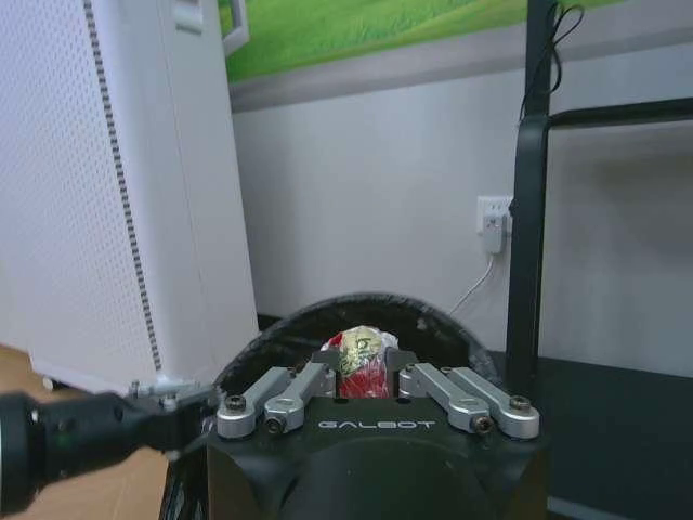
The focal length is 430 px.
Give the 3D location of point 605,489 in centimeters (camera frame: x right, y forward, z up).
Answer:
(36.6, 58.1, -31.1)

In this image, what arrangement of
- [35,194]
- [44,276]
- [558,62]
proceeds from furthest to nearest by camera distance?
[44,276] > [35,194] > [558,62]

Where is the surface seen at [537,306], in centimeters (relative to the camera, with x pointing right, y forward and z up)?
(32.5, 69.8, -6.9)

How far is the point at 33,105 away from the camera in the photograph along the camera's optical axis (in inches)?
32.23

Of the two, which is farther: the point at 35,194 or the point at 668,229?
the point at 35,194

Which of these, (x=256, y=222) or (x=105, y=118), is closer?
(x=105, y=118)

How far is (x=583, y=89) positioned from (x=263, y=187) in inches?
32.96

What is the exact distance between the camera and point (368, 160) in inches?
42.29

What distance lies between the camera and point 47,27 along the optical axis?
0.740 meters

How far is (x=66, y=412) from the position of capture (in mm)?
286

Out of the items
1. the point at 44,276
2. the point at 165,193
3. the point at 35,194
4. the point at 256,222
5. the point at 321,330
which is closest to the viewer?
the point at 321,330

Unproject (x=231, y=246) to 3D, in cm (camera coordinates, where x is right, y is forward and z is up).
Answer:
(-25.0, 96.8, 4.0)

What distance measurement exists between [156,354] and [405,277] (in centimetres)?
61.5

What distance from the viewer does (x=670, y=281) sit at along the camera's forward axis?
0.819 metres

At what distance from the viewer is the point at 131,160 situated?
73.9 cm

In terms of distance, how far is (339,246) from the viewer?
118.6cm

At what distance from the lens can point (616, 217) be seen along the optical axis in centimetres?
83.6

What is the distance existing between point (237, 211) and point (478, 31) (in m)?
0.645

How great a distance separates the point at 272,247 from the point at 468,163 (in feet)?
2.082

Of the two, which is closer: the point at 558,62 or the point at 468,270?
the point at 558,62

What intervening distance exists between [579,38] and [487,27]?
176 millimetres

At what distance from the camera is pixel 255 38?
1142 millimetres

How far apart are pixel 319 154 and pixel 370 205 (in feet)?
0.650
